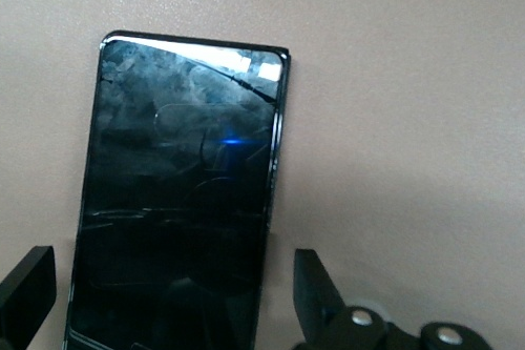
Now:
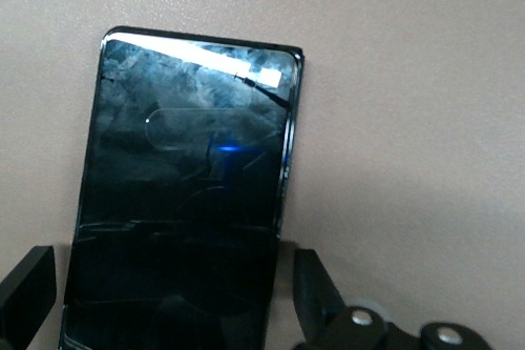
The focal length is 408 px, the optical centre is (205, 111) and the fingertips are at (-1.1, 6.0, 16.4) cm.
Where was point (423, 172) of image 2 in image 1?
[405, 163]
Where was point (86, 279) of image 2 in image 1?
[91, 266]
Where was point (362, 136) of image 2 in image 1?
[347, 130]
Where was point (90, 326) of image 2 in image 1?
[94, 314]
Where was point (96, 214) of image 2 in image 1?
[98, 207]
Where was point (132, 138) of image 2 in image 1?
[131, 135]
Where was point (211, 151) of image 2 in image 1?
[204, 147]
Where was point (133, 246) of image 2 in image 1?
[134, 237]
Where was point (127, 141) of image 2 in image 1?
[126, 138]
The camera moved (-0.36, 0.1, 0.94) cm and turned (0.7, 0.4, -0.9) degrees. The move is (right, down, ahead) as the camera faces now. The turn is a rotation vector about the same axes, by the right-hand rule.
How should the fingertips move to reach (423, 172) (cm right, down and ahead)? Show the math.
Match in image 1: (405, 163)
Lens distortion: small
Corrected for the turn = (405, 163) rotated by (-0.7, -0.4, 0.9) degrees = (401, 171)
Shift in x = 401 - 423 = -22 px
Pixels from centre = 401 - 205 = 196 px
Depth = (focal length * move right - pixels from centre * move ahead) / shift = (408 * (-0.36) - 196 * 0.94) / (-22) = (-146.88 - 184.24) / (-22) = -331.12 / (-22) = 15.1 cm
Right of the camera = (x - centre x) * depth / focal length = (423 - 205) * 15.1 / 408 = 8.1 cm
Down from the camera = (y - centre y) * depth / focal length = (172 - 111) * 15.1 / 408 = 2.3 cm
Offset = (right, down, depth) - fingertips = (8.1, 2.3, 15.1) - (-1.1, 6.0, 16.4) = (9.2, -3.7, -1.3) cm
Would closing now pinch that exact spot? no
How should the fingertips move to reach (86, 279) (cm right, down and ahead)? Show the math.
Match in image 1: (91, 266)
Lens distortion: small
Corrected for the turn = (91, 266) rotated by (-0.7, -0.4, 0.9) degrees = (85, 270)
Shift in y = 270 - 279 = -9 px, too small to triangulate
Depth by eye: about 14.7 cm
Right of the camera = (x - centre x) * depth / focal length = (86 - 205) * 14.7 / 408 = -4.3 cm
Down from the camera = (y - centre y) * depth / focal length = (279 - 111) * 14.7 / 408 = 6.1 cm
Offset = (right, down, depth) - fingertips = (-4.3, 6.1, 14.7) - (-1.1, 6.0, 16.4) = (-3.2, 0.1, -1.7) cm
Would closing now pinch that exact spot? maybe
